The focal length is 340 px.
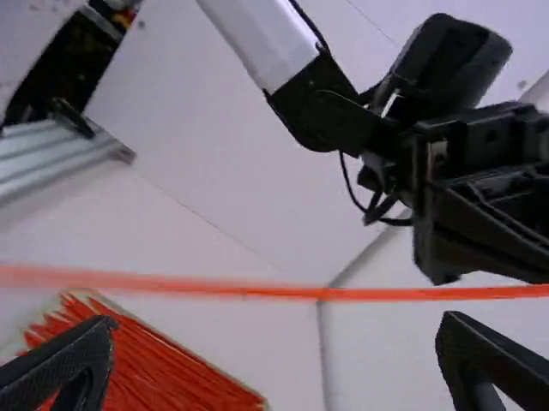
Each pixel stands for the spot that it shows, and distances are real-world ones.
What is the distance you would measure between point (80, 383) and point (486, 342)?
0.314ft

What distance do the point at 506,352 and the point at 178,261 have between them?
2.225ft

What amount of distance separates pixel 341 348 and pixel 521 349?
759 millimetres

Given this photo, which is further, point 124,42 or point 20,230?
point 124,42

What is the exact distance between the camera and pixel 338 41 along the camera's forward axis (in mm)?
722

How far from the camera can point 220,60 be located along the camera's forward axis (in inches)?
29.62

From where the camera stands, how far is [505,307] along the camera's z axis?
1.669ft

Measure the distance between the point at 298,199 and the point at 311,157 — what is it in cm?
11.3

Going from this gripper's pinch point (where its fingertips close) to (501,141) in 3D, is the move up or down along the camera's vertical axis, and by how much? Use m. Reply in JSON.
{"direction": "up", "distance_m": 0.071}

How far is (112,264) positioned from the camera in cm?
57.5

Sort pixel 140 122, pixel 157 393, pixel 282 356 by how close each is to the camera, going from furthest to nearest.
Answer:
1. pixel 140 122
2. pixel 282 356
3. pixel 157 393

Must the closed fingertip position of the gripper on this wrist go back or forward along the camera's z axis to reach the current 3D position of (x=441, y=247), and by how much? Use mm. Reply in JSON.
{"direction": "forward", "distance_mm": 93}

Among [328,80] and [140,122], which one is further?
[140,122]

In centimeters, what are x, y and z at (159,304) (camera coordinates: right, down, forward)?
(-19.8, 16.3, 57.4)

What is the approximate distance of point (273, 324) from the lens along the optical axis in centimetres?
74.3

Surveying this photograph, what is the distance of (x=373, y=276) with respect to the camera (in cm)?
84.9

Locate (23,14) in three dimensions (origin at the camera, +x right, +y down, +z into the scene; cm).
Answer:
(-20.5, -15.9, 27.2)

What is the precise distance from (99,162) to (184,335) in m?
0.45

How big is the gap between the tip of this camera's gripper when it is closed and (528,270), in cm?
12.4

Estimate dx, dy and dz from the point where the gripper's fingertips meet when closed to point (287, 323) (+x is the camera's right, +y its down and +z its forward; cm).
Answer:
(2.8, 23.1, 68.8)

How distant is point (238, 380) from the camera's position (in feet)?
1.81

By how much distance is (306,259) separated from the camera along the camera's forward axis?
36.57 inches

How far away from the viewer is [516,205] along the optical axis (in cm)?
17.2

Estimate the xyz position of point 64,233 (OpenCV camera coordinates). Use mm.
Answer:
(-351, 40, 555)

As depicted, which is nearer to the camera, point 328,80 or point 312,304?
point 328,80

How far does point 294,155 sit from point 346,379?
1.676 ft

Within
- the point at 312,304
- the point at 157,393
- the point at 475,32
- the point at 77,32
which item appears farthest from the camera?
the point at 77,32
